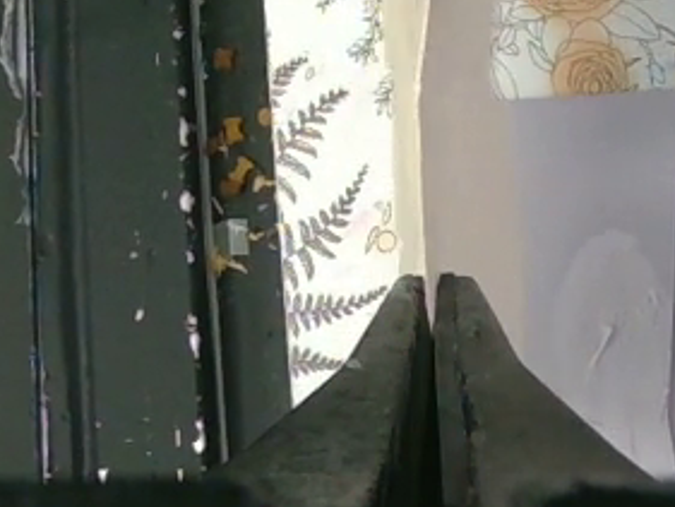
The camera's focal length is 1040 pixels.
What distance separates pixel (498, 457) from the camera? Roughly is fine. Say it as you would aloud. eight centimetres
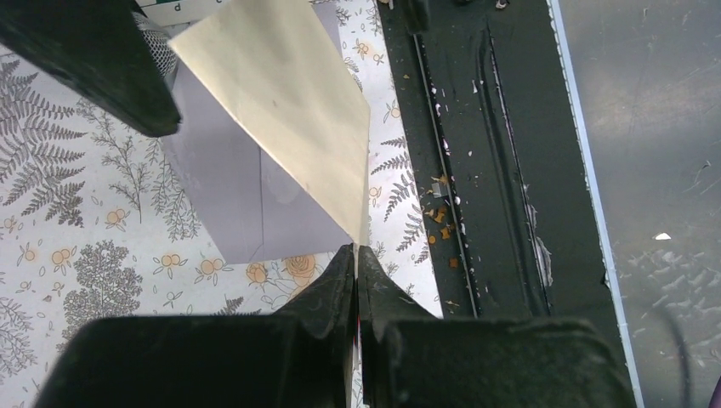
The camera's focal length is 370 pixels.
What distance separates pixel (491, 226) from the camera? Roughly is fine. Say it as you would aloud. thirty-three centimetres
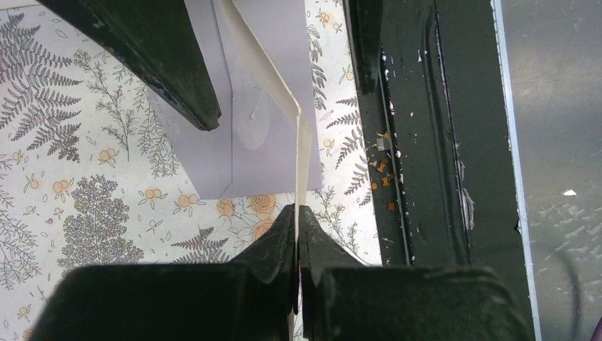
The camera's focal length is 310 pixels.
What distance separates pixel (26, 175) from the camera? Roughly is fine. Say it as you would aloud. thirty-one centimetres
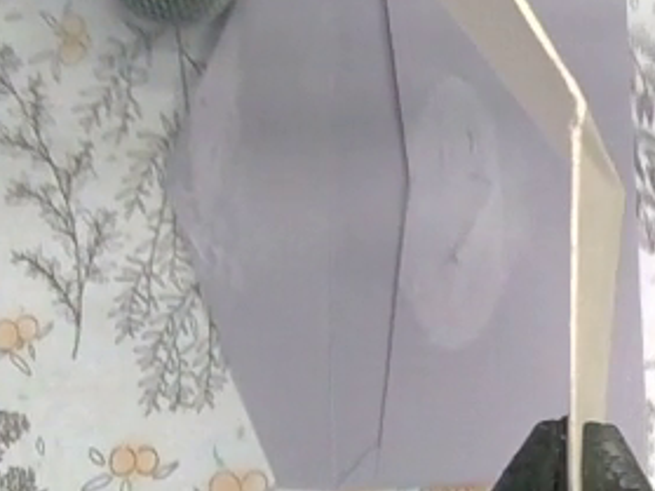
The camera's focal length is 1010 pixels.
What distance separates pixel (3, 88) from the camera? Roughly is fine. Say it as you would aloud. forty-one centimetres
